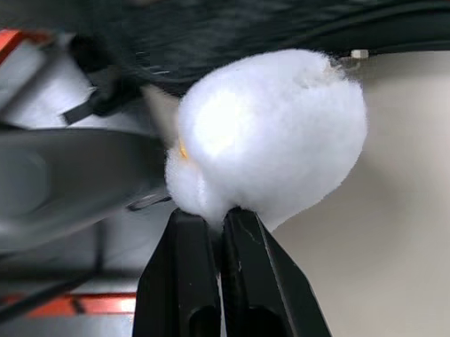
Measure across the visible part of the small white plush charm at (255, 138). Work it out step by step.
Actual size ≈ 4.2 cm
Endpoints: (179, 136), (363, 142)
Size in the image = sqrt((363 - 179)^2 + (142 - 136)^2) = 184 px
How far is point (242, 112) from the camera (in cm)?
7.1
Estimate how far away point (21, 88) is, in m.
0.923
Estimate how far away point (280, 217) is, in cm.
8.6
